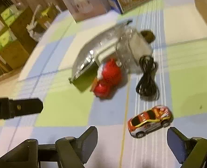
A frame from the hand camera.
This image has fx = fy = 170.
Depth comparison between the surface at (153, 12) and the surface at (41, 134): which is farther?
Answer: the surface at (153, 12)
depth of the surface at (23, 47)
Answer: 47.7 inches
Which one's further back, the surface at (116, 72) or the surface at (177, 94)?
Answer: the surface at (116, 72)
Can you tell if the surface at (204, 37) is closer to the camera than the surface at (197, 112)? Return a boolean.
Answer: false
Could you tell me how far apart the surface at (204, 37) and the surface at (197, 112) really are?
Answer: 7.3 inches
